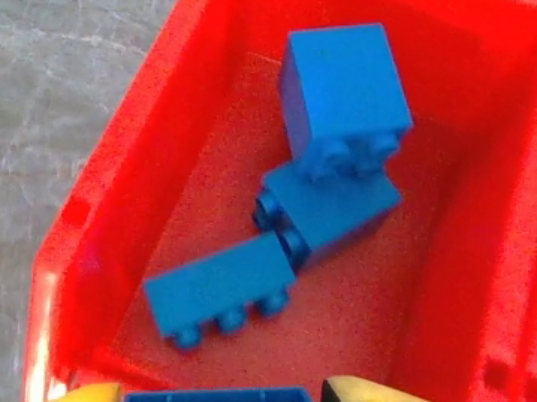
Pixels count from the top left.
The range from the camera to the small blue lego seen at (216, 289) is nineteen centimetres.
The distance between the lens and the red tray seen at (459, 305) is seventeen centimetres.
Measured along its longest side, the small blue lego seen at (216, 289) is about five centimetres.
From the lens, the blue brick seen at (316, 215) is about twenty centimetres away.
